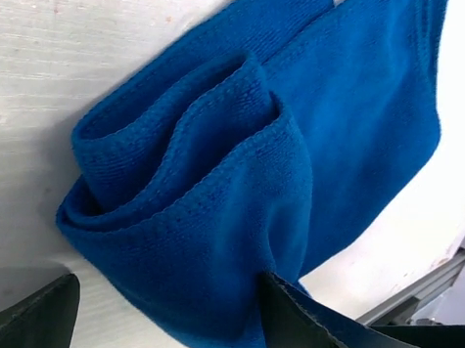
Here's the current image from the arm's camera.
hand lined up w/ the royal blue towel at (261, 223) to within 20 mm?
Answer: No.
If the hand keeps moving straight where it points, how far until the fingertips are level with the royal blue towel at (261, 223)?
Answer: 9 mm.
